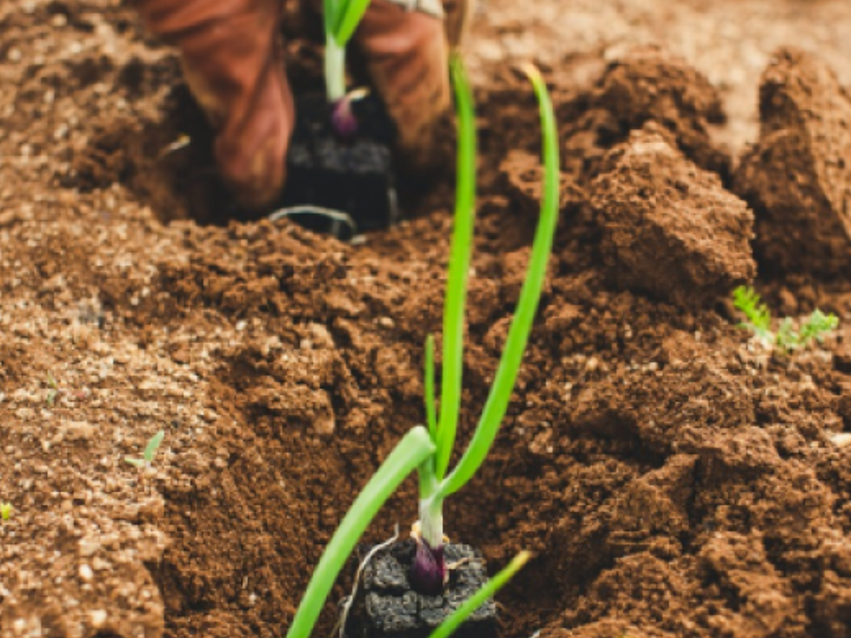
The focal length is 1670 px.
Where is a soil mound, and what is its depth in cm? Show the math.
Position in the image: (817, 174)
Edge pixels: (784, 50), (841, 271)
Size in pixels = √((841 - 784)² + (271 - 50)²) = 228 px
Physical size ≈ 8.1 cm
Distance = focal length × physical size / size in pixels = 1670 × 8.1 / 228 = 59.3 cm
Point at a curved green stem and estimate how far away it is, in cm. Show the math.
Position in the image: (523, 302)
Edge pixels: (458, 489), (536, 69)
Size in pixels = √((536 - 458)² + (489 - 69)²) = 427 px
Physical size ≈ 11.2 cm
Distance = focal length × physical size / size in pixels = 1670 × 11.2 / 427 = 43.8 cm
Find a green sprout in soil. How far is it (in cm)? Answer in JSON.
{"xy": [435, 437], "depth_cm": 46.8}
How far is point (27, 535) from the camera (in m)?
0.51
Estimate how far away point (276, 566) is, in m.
0.53
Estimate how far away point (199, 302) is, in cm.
57.5
